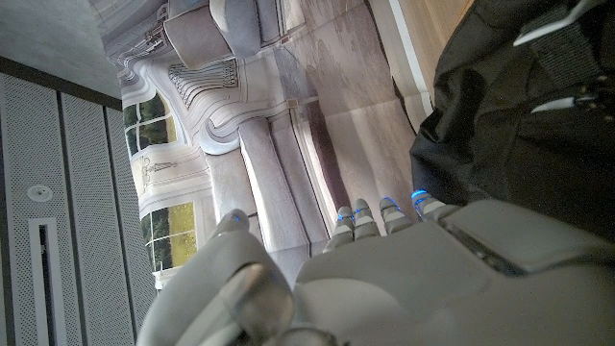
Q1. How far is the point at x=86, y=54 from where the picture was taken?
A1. I'd say 108.5 cm.

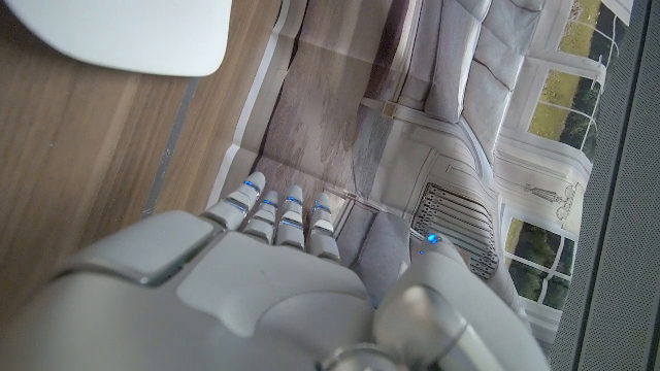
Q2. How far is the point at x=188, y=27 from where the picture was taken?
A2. I'd say 18.8 cm.

